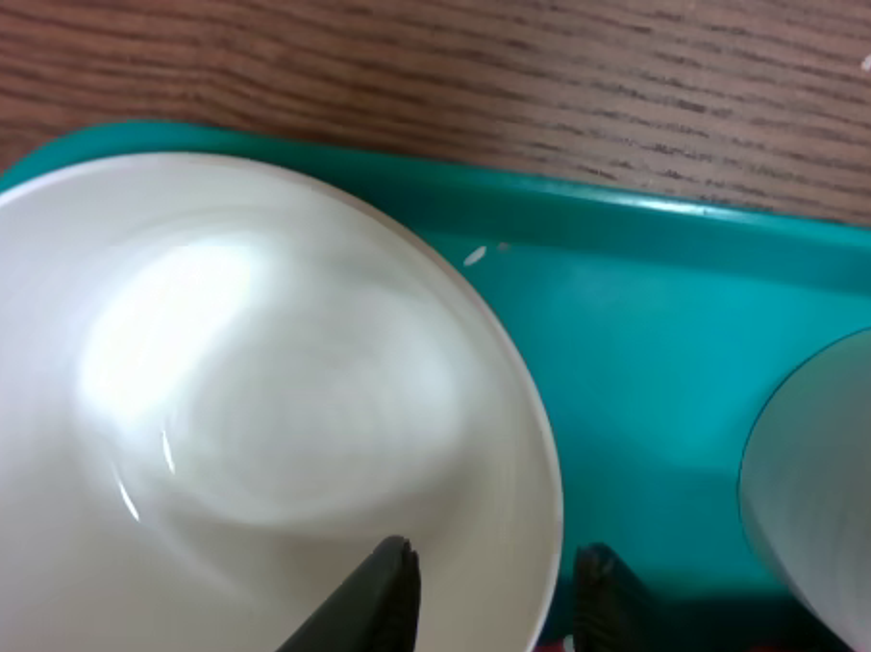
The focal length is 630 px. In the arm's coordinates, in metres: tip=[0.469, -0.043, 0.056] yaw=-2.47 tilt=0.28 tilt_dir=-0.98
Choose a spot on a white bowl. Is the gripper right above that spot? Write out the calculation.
White bowl: at (208, 391)
Spot straight below the gripper: (488, 472)
Gap right in the image ≈ -0.064 m
Gap up in the image ≈ 0.014 m
Image right, in the arm's axes = (cos(yaw), sin(yaw)) = (cos(-2.47), sin(-2.47)) = (-0.783, -0.622)
Image up, in the arm's axes = (-sin(yaw), cos(yaw)) = (0.622, -0.783)
Move = gap right × image right + gap up × image up = -0.064 × (-0.783, -0.622) + 0.014 × (0.622, -0.783) = (0.059, 0.029) m
Target = tip + move = (0.469, -0.043) + (0.059, 0.029) = (0.528, -0.014) m
Distance to move = √(0.059² + 0.029²) = 0.066 m
Lined up (within 0.02 m)? 0.066 ≥ 0.02, so no
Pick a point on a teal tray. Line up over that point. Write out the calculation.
Teal tray: at (664, 299)
Spot straight below the gripper: (488, 472)
Gap right in the image ≈ 0.040 m
Gap up in the image ≈ 0.036 m
Image right, in the arm's axes = (cos(yaw), sin(yaw)) = (cos(-2.47), sin(-2.47)) = (-0.783, -0.622)
Image up, in the arm's axes = (-sin(yaw), cos(yaw)) = (0.622, -0.783)
Move = gap right × image right + gap up × image up = 0.040 × (-0.783, -0.622) + 0.036 × (0.622, -0.783) = (-0.009, -0.053) m
Target = tip + move = (0.469, -0.043) + (-0.009, -0.053) = (0.460, -0.096) m
Distance to move = √((-0.009)² + (-0.053)²) = 0.054 m
Lined up before the move (within 0.02 m)? 0.054 ≥ 0.02, so no
